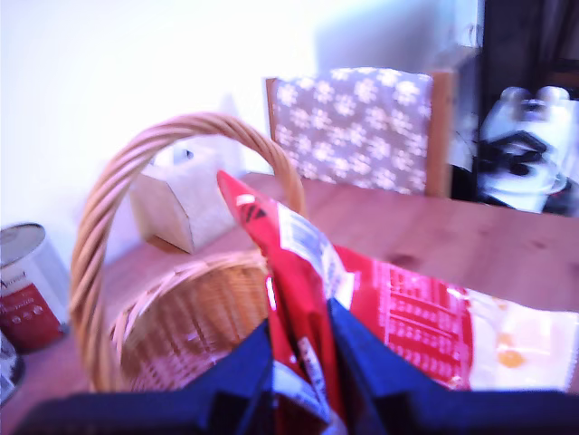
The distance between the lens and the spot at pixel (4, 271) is 17 inches.
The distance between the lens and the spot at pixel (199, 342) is 15 inches.
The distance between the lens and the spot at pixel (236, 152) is 31 inches.
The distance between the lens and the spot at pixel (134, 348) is 12 inches.
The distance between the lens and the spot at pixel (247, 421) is 3 inches.
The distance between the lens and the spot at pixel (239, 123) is 10 inches.
